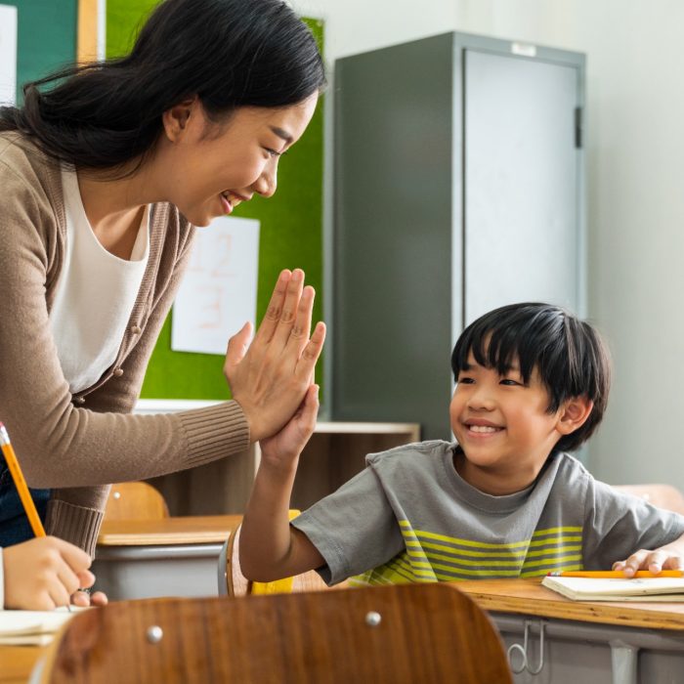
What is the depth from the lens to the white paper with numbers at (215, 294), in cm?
440.6
